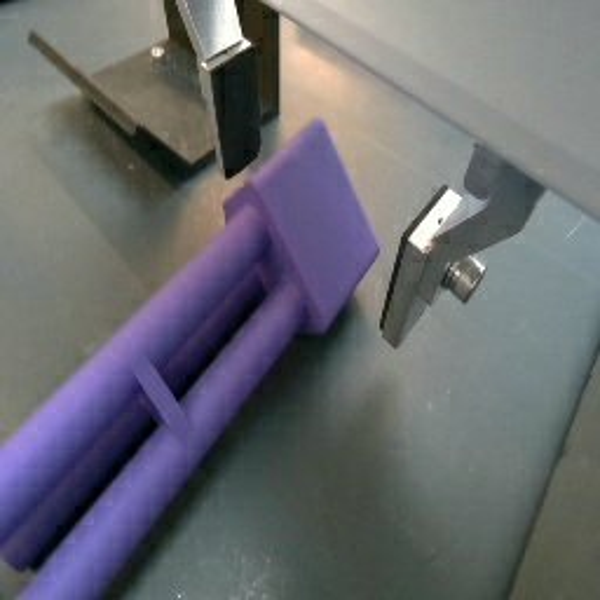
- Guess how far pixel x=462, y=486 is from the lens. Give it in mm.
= 133
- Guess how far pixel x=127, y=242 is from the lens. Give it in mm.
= 191
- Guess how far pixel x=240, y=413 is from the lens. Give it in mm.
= 145
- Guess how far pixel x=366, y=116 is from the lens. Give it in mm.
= 258
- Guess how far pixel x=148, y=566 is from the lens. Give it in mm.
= 119
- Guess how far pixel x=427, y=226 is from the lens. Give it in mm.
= 113
